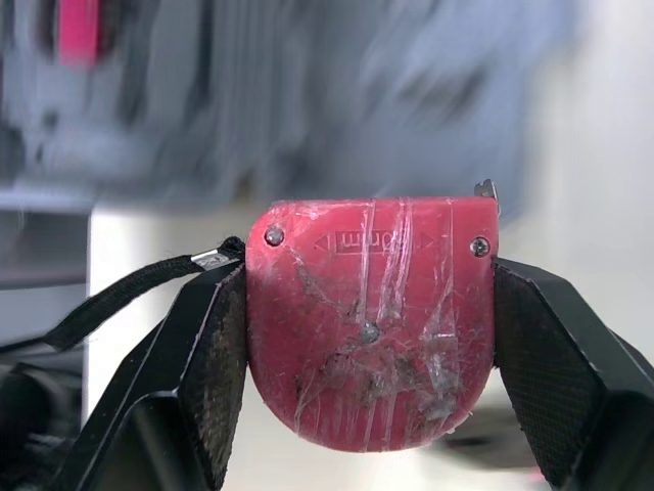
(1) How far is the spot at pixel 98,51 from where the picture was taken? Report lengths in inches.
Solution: The spot at pixel 98,51 sits about 6.6 inches away.
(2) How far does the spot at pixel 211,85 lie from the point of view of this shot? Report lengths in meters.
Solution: Close to 0.173 meters.
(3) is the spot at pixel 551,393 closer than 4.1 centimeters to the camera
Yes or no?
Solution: no
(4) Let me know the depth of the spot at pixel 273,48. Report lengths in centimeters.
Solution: The camera is 17.0 centimeters from the spot at pixel 273,48.
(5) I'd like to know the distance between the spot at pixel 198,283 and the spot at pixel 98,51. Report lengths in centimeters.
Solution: Looks like 14.8 centimeters.
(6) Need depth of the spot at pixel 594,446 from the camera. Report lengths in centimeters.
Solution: Estimated at 5.9 centimeters.
